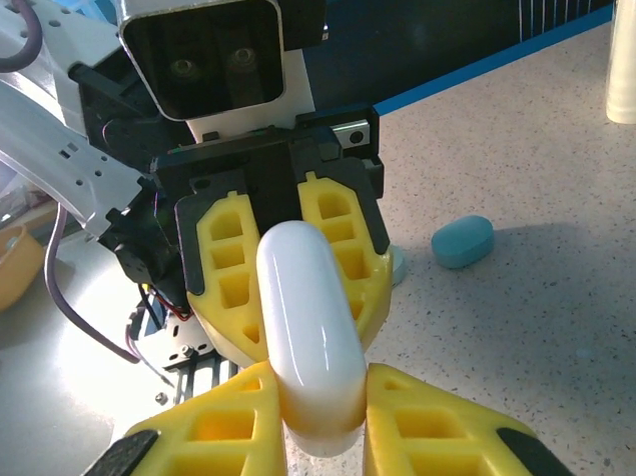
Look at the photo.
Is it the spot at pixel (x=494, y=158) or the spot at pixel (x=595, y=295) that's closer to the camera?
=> Pretty sure it's the spot at pixel (x=595, y=295).
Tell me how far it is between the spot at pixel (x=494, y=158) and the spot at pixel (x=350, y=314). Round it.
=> That's roughly 44 cm.
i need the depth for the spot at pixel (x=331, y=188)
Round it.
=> I'd say 14 cm.
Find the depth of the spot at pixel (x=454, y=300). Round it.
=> Maybe 35 cm.
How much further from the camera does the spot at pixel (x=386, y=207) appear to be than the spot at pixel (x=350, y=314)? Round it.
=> My estimate is 38 cm.
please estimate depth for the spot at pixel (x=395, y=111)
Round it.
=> Depth: 62 cm.
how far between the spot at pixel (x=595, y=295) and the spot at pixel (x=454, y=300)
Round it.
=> 11 cm
